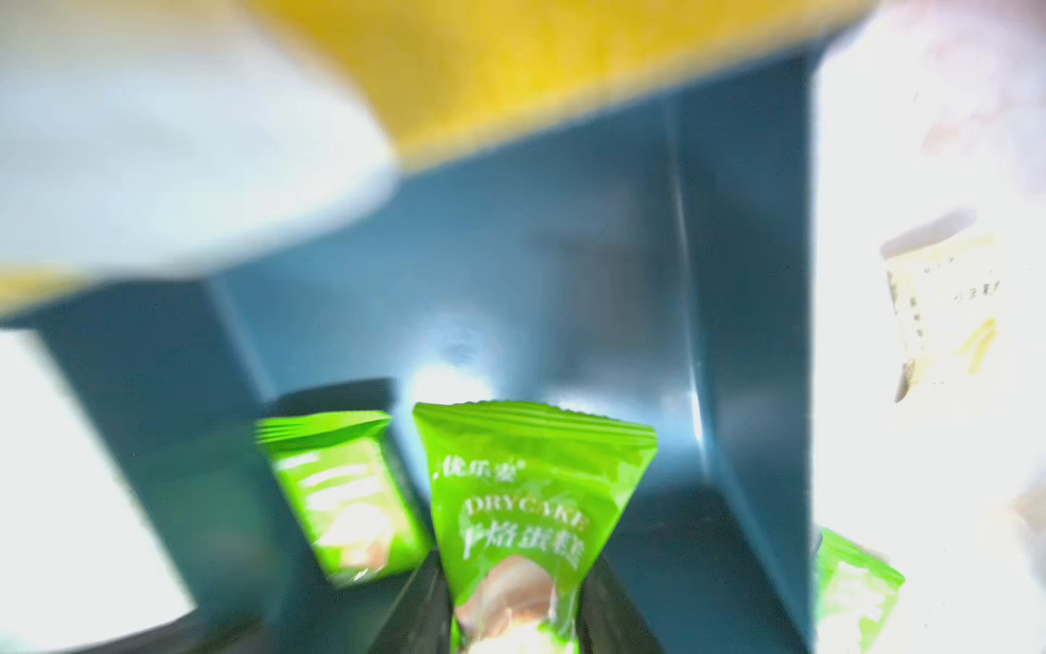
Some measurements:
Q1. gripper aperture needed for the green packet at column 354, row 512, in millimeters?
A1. 49 mm

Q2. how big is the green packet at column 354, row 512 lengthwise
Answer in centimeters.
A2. I'd put the green packet at column 354, row 512 at 7.6 cm.

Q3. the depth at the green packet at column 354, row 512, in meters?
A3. 0.160 m.

